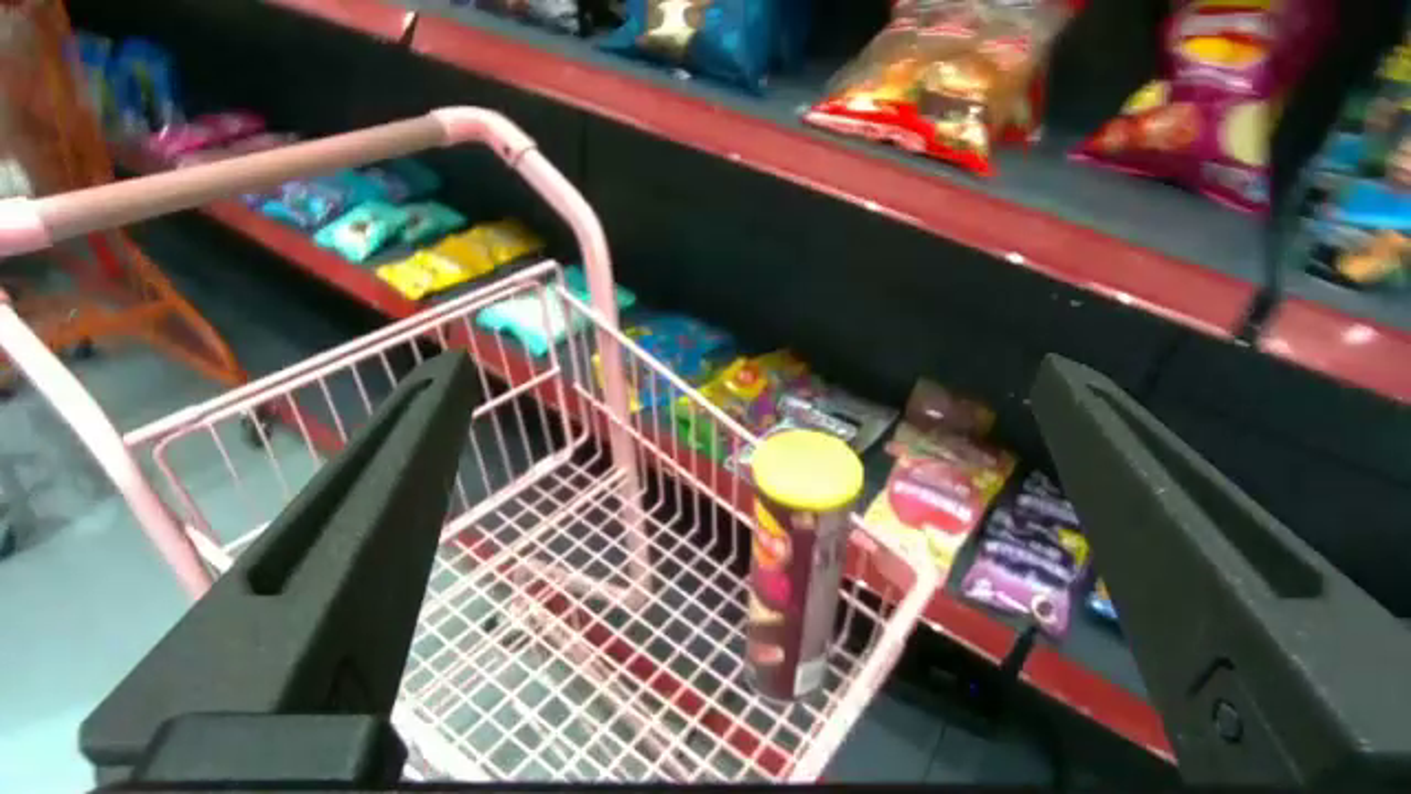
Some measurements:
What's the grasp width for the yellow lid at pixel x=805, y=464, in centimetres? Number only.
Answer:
7.0
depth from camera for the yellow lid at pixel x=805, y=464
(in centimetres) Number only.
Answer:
46.2
